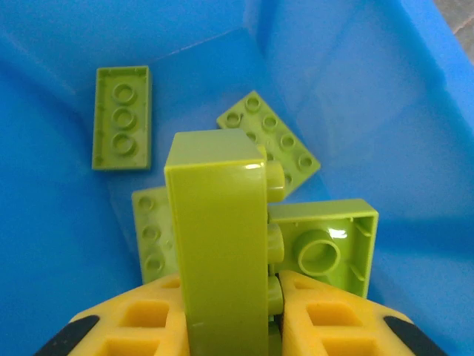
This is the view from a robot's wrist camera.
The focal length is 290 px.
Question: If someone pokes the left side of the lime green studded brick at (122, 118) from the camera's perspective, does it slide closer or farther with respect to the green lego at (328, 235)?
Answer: closer

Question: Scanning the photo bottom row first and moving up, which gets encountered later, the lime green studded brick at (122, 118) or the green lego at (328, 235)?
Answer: the lime green studded brick

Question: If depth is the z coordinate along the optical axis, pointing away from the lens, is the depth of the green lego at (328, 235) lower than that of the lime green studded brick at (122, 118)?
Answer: yes

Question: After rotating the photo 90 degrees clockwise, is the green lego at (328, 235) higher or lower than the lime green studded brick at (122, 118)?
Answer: lower

